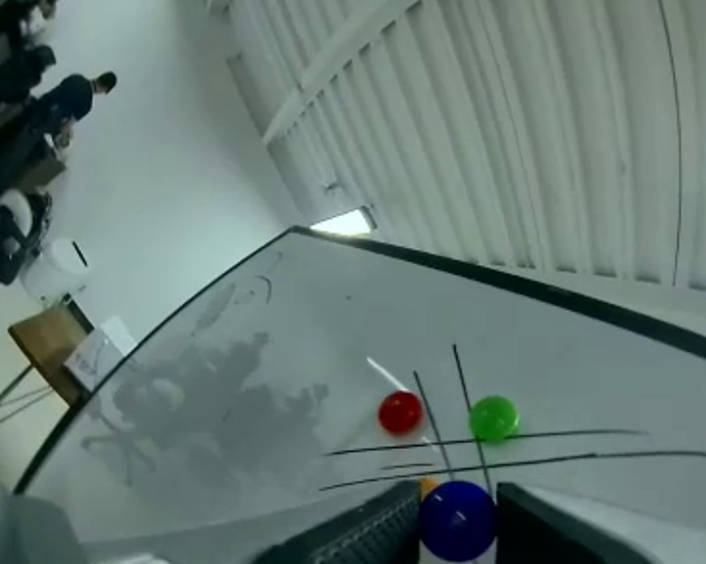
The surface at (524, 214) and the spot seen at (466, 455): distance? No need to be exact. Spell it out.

one thousand six hundred ninety-six millimetres

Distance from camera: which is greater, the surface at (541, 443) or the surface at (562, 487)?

the surface at (541, 443)

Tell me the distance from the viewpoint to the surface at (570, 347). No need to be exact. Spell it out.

one hundred forty-eight millimetres

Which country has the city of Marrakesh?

Morocco

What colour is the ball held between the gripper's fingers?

Dark blue

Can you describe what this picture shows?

A gripper holds a blue ball over a whiteboard-like surface with a hand-drawn grid of black lines, where a red ball and a green ball sit, with people and a corrugated wall or ceiling in the background.

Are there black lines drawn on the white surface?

Yes, there are.

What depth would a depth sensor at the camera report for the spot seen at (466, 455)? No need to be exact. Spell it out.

one hundred twenty-nine millimetres

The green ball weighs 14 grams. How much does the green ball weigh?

The green ball weighs 14 grams.

